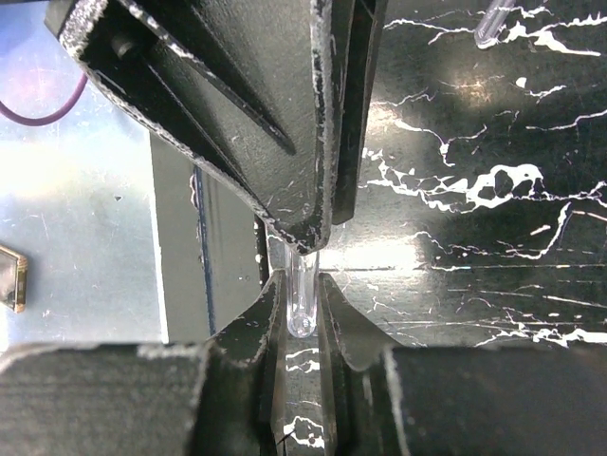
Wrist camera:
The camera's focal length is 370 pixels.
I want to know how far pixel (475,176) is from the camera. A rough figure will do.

9 inches

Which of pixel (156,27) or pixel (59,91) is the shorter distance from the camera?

pixel (156,27)

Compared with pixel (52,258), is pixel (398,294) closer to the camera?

yes

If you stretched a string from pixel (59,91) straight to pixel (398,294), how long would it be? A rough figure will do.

18 inches

